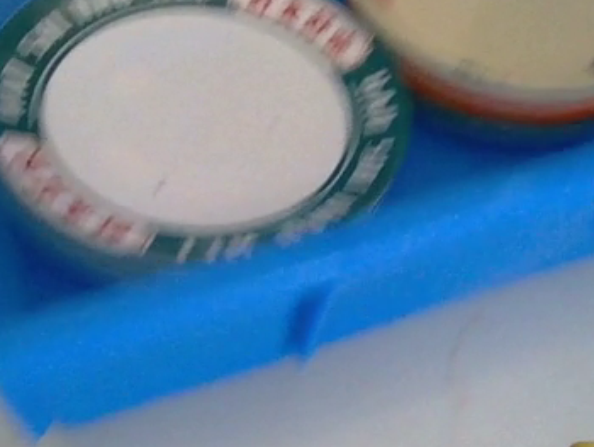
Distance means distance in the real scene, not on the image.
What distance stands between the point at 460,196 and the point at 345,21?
0.512 feet

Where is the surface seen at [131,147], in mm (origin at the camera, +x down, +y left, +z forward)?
(-32, 69, 271)

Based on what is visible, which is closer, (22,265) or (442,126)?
(22,265)

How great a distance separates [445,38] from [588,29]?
73 mm

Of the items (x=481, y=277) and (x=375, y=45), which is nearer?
(x=481, y=277)

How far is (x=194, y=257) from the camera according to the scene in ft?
0.77

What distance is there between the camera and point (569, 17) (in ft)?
1.16

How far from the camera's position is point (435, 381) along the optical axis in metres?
0.27

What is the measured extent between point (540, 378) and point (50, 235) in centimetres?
19.4

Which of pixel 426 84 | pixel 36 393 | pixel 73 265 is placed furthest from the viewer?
pixel 426 84

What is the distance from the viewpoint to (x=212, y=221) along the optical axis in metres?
0.25

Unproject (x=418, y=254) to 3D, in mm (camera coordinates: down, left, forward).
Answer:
(8, -32, 187)

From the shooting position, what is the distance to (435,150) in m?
0.33

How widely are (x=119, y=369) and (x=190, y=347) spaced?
23 mm

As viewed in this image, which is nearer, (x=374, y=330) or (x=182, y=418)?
(x=182, y=418)

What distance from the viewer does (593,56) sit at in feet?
1.09

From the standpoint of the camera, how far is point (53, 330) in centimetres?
15.0

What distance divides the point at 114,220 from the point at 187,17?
0.415 feet

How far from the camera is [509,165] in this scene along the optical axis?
330mm

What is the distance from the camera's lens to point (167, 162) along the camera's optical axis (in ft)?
0.88

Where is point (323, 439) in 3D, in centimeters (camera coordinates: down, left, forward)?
(7.9, -0.9, 24.6)

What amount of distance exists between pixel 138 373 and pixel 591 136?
0.26 metres

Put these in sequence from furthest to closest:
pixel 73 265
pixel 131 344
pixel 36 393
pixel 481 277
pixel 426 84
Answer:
pixel 426 84, pixel 481 277, pixel 73 265, pixel 36 393, pixel 131 344
